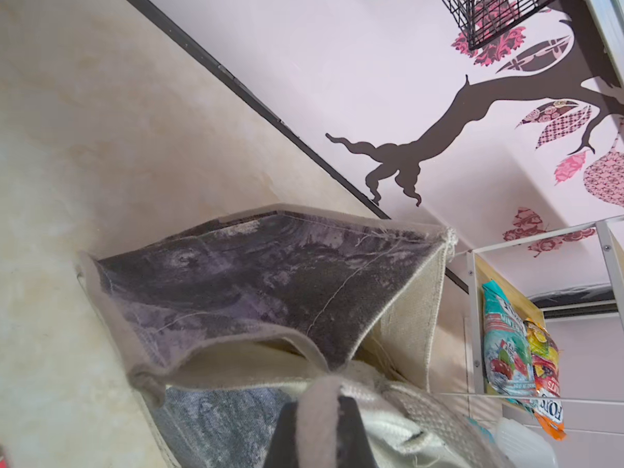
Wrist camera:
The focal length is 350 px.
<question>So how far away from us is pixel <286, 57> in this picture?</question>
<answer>50.9 centimeters</answer>
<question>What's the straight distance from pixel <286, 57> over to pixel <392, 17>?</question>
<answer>15.7 centimeters</answer>
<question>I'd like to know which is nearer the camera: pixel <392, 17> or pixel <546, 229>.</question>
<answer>pixel <392, 17></answer>
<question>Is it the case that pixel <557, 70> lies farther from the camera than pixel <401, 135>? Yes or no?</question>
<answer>no</answer>
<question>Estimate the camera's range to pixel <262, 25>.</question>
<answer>47.6 centimeters</answer>
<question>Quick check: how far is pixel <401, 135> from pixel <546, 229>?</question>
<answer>38.7 centimeters</answer>
